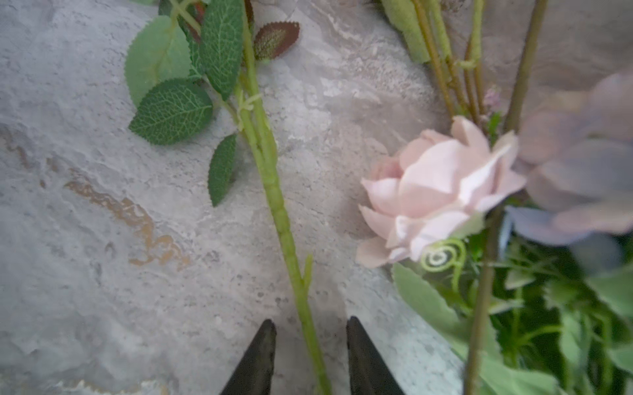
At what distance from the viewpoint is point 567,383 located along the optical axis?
0.068m

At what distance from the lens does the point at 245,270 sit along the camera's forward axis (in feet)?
0.337

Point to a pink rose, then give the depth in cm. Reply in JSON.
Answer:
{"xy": [438, 195], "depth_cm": 6.5}

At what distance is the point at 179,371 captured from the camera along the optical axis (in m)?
0.096

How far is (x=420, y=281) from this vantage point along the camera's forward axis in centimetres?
8.3

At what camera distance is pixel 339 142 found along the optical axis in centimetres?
11.3

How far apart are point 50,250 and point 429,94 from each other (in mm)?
200

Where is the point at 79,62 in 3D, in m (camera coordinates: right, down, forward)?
(-0.123, -0.071, 0.118)

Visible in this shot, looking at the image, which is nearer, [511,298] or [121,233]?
[511,298]

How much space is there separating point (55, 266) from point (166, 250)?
5.1cm

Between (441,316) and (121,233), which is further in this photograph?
(121,233)

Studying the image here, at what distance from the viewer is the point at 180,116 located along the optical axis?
107 millimetres

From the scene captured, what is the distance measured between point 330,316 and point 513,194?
82 mm

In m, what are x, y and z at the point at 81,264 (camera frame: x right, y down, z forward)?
(-0.106, 0.026, 0.102)

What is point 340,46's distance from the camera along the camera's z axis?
0.121m

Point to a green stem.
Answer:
[274, 184]

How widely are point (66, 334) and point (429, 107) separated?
200 mm

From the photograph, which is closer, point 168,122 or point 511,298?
point 511,298

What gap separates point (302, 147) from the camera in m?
0.112
